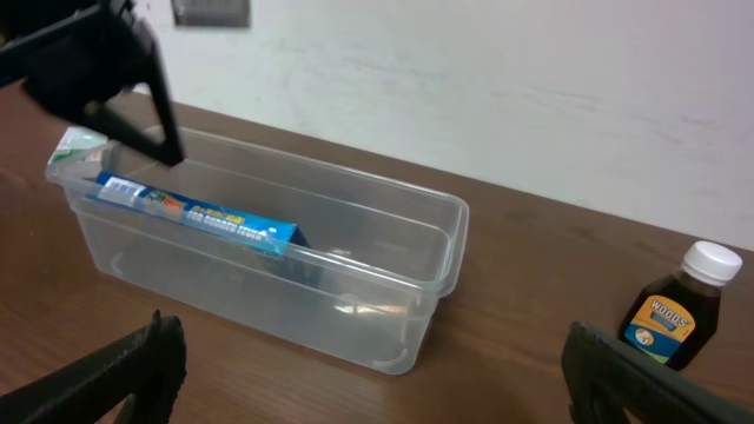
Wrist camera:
(1) what's the forward distance to the container at [383, 225] from the fingertips along the gripper's axis
Answer in mm. Leave out the unit.
Solution: 242
(2) Along the line the hand is pointing, how far ahead of the fingertips does the white cap lie (mm)? Leave out the unit.
Solution: 157
(3) Whether the white cap is to the gripper's right. Yes or no?
Solution: yes
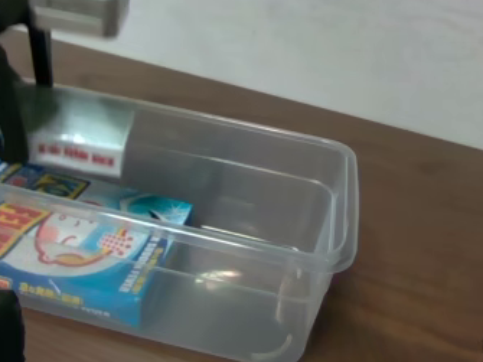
(4) what's the forward distance to the blue box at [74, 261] from the fingertips along the gripper's axis
Answer in mm. Leave out the unit.
Solution: 149
(5) Along the line the hand is pointing, how far ahead of the fingertips does the container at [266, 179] lie (mm)? Leave out the unit.
Solution: 242
(6) Whether the blue box is to the gripper's right. Yes or no?
Solution: no
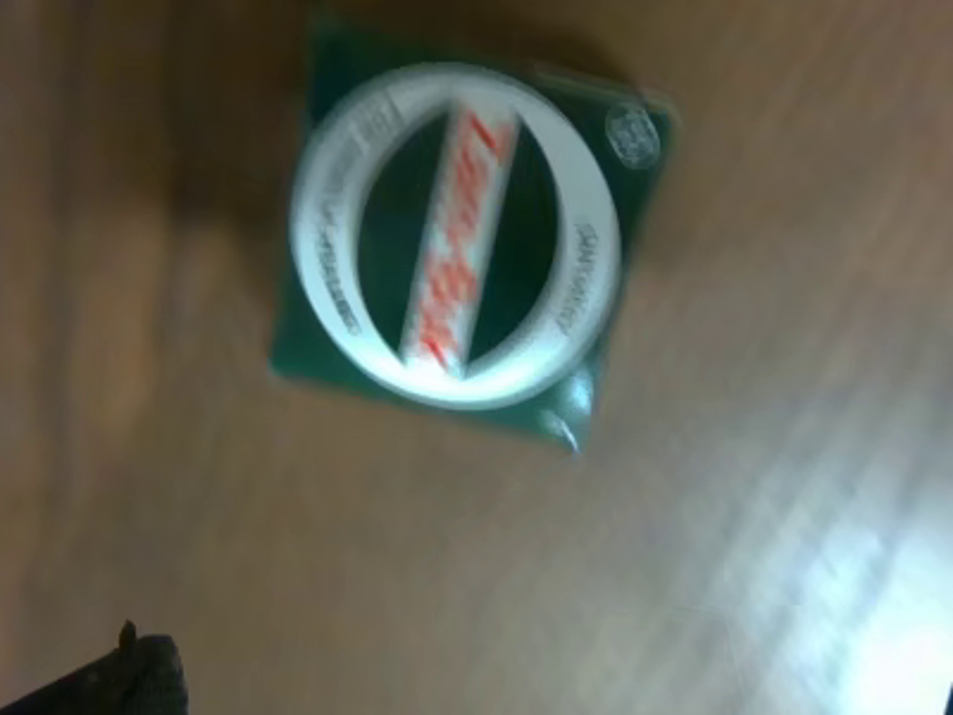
(7) what's the forward distance to the green Zam-Buk box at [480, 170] from the fingertips along the gripper's axis
Answer in mm. Leave out the unit.
Solution: 64
(8) Whether the green Zam-Buk box is to the gripper's right. Yes or no?
Solution: no
